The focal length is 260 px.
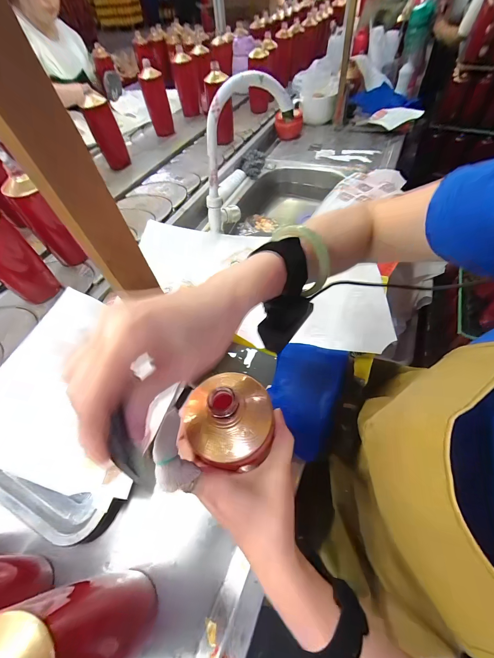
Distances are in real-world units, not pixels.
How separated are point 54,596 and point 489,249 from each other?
1.462 ft

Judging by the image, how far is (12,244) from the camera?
0.466 m

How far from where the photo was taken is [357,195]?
0.717 metres

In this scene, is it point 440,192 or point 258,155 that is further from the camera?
point 258,155

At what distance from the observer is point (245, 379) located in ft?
0.809

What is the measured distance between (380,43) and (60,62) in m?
1.538

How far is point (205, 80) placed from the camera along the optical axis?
2.765ft

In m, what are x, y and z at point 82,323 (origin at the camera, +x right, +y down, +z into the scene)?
(-0.308, -0.010, 0.487)

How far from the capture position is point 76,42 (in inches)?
48.66

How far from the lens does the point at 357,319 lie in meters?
0.473

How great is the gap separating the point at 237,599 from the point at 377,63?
2.076 metres

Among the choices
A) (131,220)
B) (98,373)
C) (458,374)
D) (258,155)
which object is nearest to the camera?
(98,373)

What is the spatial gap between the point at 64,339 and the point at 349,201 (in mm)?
754

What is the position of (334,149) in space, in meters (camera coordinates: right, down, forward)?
(0.316, -0.648, 0.938)

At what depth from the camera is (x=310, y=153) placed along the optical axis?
36.54 inches

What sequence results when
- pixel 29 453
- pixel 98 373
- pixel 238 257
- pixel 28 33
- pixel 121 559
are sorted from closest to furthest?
pixel 98 373 < pixel 121 559 < pixel 29 453 < pixel 238 257 < pixel 28 33

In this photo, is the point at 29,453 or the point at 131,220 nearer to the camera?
the point at 29,453

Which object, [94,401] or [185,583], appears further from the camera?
[185,583]

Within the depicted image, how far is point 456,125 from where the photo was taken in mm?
1466

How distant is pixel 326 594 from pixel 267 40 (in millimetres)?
1579

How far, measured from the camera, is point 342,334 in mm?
449

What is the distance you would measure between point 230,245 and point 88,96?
60.2 cm

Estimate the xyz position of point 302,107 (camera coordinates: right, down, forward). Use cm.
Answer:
(21.0, -84.3, 98.7)
